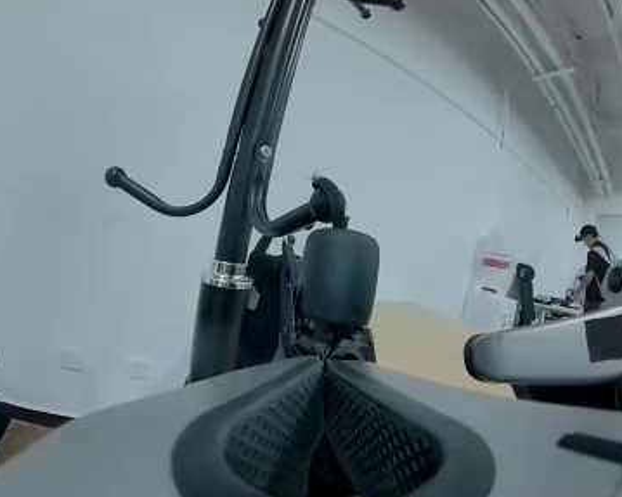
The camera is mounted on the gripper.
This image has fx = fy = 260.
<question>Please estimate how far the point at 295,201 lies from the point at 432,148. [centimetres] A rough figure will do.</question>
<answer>roughly 114 cm</answer>
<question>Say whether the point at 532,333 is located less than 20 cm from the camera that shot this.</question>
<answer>yes</answer>
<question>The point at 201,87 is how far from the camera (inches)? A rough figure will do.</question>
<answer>About 39 in.</answer>
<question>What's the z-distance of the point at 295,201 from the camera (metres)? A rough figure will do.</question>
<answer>It's 1.27 m away.</answer>
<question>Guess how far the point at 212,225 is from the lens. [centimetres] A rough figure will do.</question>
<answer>Somewhere near 109 cm.</answer>
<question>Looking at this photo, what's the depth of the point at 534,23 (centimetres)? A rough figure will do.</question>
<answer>About 130 cm.</answer>
